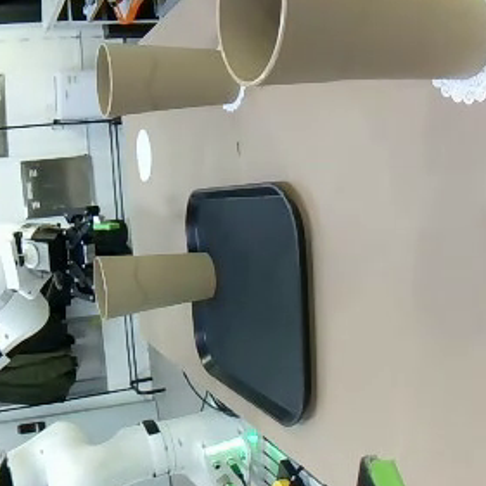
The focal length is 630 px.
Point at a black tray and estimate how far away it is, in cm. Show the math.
Position in the image: (255, 326)
Endpoints: (242, 187), (259, 406)
Apparent size = √((259 - 242)² + (406 - 187)²) = 220 px
Physical size ≈ 26.2 cm
Distance = focal length × physical size / apparent size = 630 × 26.2 / 220 = 75.0 cm
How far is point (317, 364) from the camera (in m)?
0.620
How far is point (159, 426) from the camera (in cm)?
119.5
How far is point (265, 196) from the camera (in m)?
0.674
